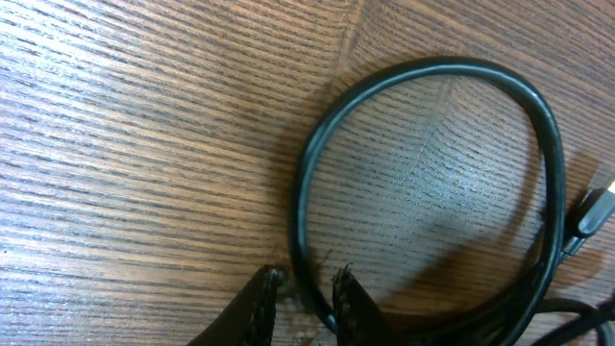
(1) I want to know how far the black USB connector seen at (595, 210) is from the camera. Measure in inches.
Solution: 4.9 inches.
